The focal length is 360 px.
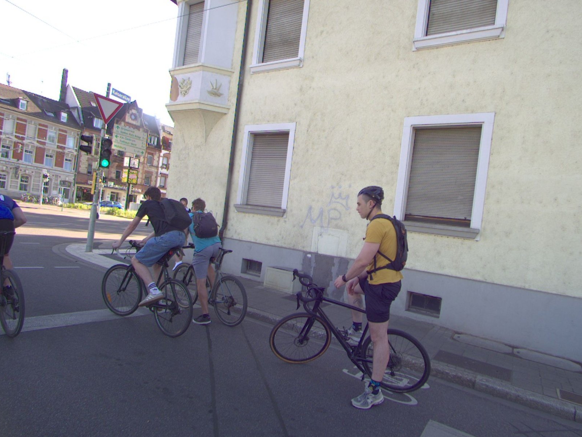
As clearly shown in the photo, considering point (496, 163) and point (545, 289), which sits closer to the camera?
point (545, 289)

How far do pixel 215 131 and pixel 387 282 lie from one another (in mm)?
7548

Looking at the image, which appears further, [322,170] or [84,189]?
[84,189]

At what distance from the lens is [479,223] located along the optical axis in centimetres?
593

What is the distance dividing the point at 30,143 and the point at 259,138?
181 ft

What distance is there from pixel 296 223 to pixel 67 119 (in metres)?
59.1

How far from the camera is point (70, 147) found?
55.8 meters

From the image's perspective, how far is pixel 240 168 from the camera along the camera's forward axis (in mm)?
9043

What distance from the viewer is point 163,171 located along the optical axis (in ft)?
225

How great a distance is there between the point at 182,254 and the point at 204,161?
563 centimetres

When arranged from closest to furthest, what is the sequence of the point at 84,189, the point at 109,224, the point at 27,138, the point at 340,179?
1. the point at 340,179
2. the point at 109,224
3. the point at 27,138
4. the point at 84,189

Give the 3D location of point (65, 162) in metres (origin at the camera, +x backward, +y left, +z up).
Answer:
(-55.06, 33.32, 7.87)

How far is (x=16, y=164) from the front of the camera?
164ft

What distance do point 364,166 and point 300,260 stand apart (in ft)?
7.72

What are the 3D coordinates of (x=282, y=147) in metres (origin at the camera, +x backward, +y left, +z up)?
(-8.60, 0.18, 1.62)

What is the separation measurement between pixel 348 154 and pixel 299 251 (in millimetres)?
2245

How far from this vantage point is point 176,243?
14.6 feet

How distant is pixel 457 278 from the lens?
604 centimetres

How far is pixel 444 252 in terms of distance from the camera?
6218mm

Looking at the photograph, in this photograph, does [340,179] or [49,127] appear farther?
[49,127]

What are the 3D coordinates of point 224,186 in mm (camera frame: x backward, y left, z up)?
(-9311, 1683, 780)

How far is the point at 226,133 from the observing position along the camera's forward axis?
9405mm

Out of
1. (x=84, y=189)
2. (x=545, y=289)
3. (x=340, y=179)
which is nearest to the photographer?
(x=545, y=289)
